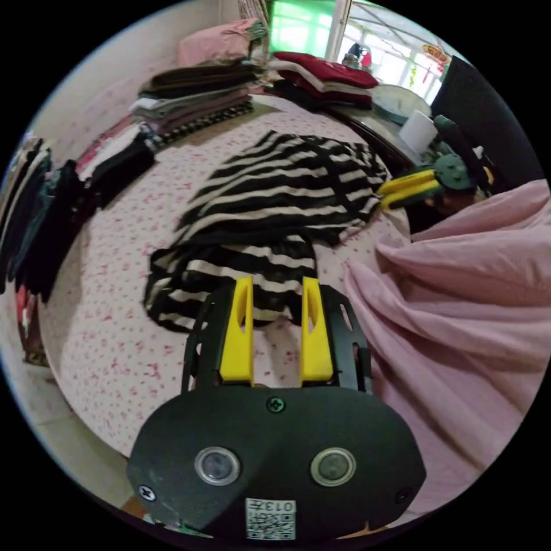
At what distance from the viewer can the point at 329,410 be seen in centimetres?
4.3

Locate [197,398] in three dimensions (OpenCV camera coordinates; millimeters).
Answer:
(-29, 44, 45)

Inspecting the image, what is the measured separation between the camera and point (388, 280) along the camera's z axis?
24.4cm

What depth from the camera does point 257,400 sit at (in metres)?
0.046

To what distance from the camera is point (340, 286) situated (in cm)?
24.4

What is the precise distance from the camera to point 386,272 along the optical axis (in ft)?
0.826

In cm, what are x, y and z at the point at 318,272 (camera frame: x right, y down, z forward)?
(6.1, -1.1, 23.6)

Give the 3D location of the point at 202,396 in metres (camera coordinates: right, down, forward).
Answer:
(-0.028, 0.043, 0.046)

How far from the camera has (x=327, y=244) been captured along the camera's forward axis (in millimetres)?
251

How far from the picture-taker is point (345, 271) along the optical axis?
245 mm

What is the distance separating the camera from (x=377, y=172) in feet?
1.075

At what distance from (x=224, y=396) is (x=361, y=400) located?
0.050 m

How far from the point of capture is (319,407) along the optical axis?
4.4 centimetres
